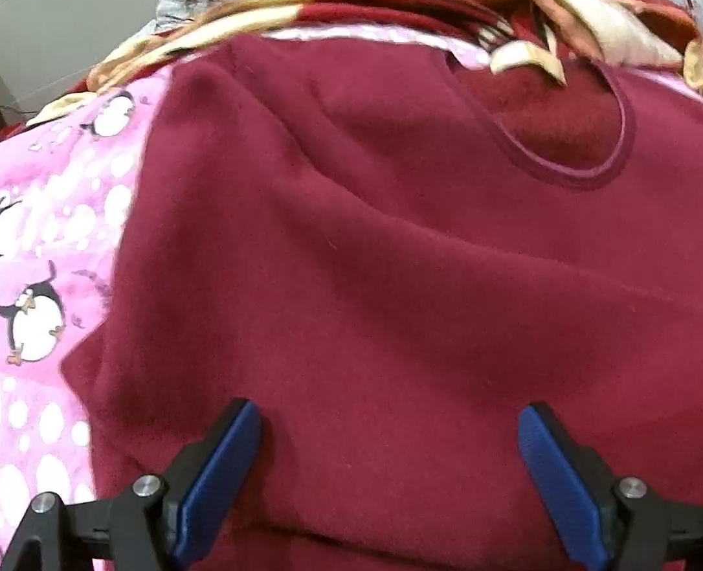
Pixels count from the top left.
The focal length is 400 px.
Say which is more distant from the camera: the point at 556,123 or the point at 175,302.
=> The point at 556,123.
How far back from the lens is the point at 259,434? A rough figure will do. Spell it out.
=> One hundred nine millimetres.
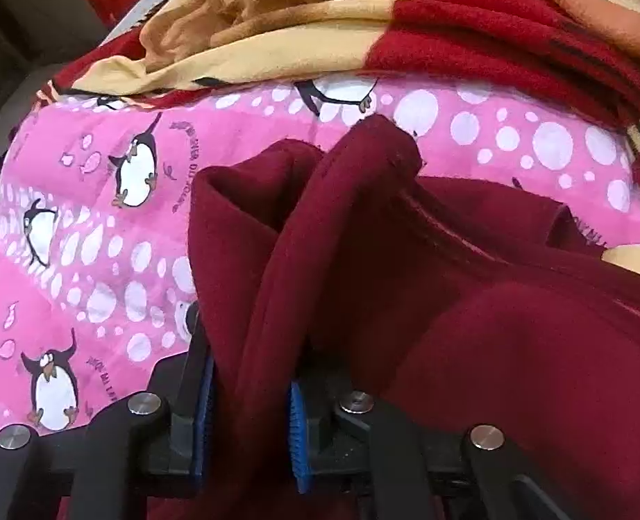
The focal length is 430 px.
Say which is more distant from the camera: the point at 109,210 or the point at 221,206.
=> The point at 109,210.
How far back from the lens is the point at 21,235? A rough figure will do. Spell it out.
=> Two hundred seventy-six millimetres.
